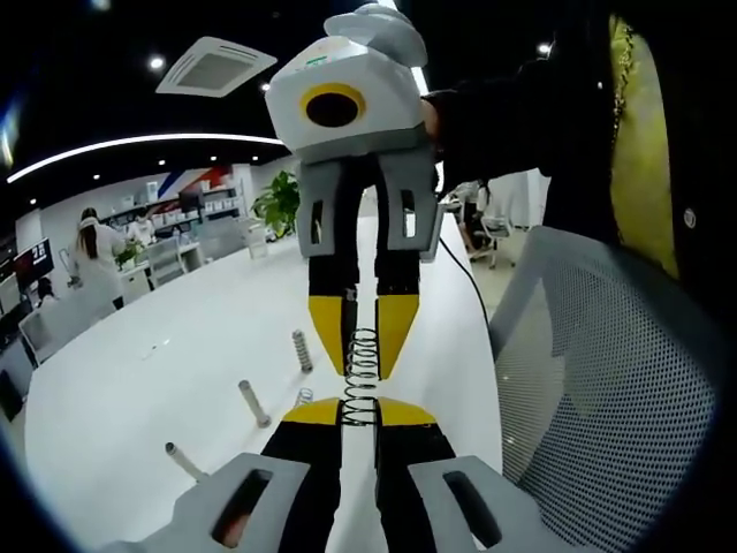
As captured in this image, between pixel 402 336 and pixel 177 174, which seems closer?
pixel 402 336

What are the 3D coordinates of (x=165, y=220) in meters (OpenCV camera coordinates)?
(-4.397, -1.449, 3.936)

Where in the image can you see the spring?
[361,375]

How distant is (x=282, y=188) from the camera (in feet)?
2.555

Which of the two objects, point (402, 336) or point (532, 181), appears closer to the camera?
point (402, 336)

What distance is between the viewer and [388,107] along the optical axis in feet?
0.292

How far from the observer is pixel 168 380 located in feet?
0.877

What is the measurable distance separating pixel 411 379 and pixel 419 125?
24.9 cm

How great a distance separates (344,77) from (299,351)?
0.276 m

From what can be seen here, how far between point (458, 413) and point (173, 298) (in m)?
0.860

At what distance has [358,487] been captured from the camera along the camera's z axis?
0.472 ft

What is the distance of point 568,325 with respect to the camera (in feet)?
0.607

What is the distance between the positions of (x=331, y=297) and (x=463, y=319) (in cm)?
30.0

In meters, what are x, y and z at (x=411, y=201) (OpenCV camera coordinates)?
(0.026, -0.045, 0.122)

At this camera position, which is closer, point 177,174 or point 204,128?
point 204,128

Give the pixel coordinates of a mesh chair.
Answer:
(599, 392)

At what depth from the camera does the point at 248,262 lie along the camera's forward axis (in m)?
0.970

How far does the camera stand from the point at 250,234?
0.951 metres

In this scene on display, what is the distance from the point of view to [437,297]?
451 millimetres
